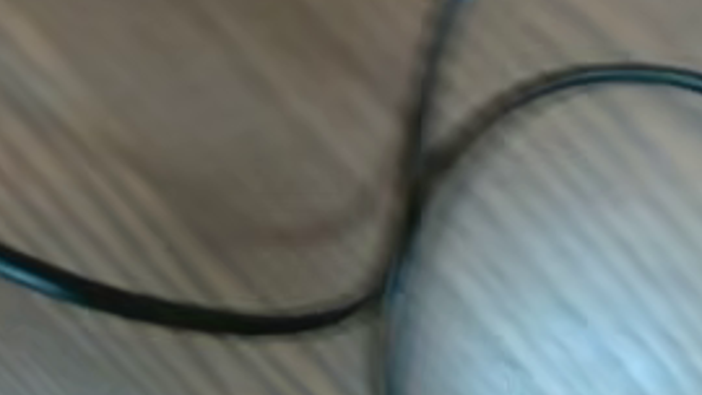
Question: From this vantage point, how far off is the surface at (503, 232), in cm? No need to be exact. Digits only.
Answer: 22

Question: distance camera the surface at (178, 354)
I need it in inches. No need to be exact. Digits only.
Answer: 9

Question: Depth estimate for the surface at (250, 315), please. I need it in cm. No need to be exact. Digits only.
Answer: 22

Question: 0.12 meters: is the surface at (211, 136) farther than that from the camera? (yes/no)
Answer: yes

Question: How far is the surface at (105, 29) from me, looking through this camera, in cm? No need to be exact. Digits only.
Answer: 22

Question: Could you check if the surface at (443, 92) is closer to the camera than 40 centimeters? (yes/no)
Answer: yes

